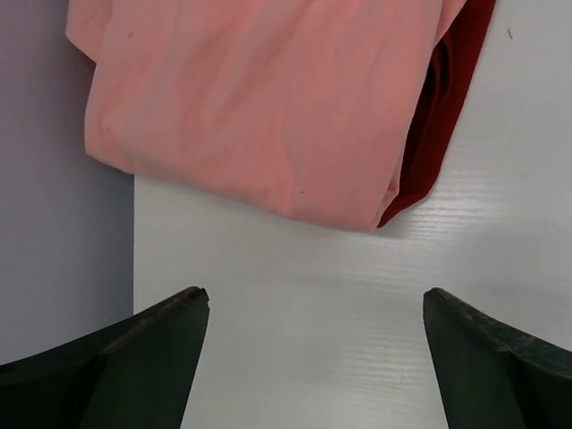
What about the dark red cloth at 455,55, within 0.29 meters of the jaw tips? Yes.
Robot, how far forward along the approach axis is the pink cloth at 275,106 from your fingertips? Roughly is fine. 12 centimeters.
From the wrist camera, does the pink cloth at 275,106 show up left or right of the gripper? Left.
